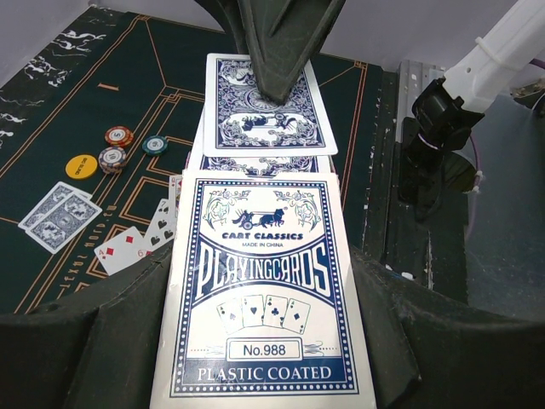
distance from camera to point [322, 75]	70.2 centimeters
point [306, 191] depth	13.7 centimeters
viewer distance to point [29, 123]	57.6 centimeters
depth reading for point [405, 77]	72.5 centimeters
